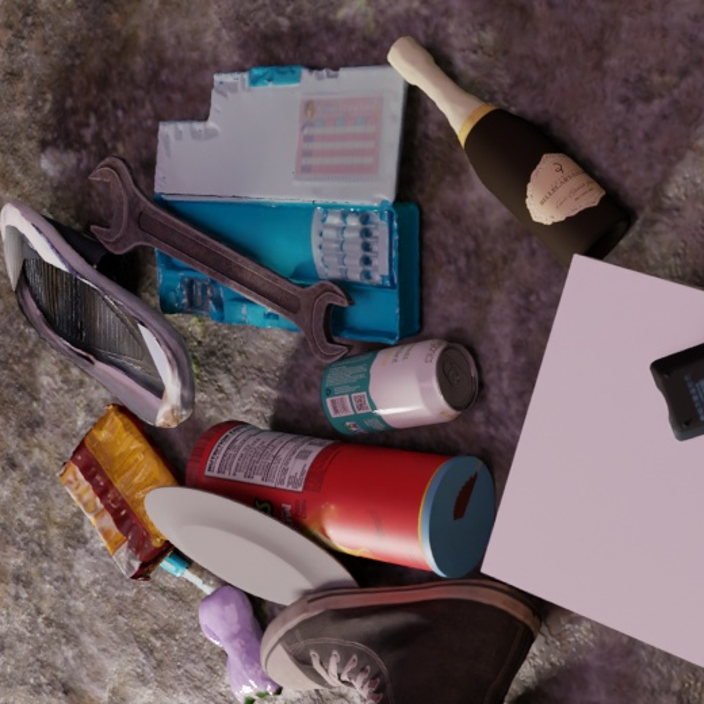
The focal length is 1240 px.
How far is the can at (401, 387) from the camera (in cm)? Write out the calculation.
Opposite edges: (321, 400), (479, 373)
Real span across the view ≈ 10.8 cm
Apparent span = √((479 - 321)² + (400 - 373)²) = 160 px
Depth = focal length × real span / apparent span = 1240 × 10.8 / 160 = 83.7 cm
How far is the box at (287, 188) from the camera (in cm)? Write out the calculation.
Opposite edges: (287, 66), (287, 329)
Real span across the view ≈ 18.3 cm
Apparent span = 329 - 66 = 263 px
Depth = focal length × real span / apparent span = 1240 × 18.3 / 263 = 86.3 cm
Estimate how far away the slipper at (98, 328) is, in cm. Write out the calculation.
Opposite edges: (1, 208), (185, 420)
Real span across the view ≈ 22.3 cm
Apparent span = √((185 - 1)² + (420 - 208)²) = 281 px
Depth = focal length × real span / apparent span = 1240 × 22.3 / 281 = 98.4 cm
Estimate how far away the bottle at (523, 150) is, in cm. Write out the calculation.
Opposite edges: (394, 44), (610, 251)
Real span across the view ≈ 17.9 cm
Apparent span = √((610 - 394)² + (251 - 44)²) = 299 px
Depth = focal length × real span / apparent span = 1240 × 17.9 / 299 = 74.2 cm
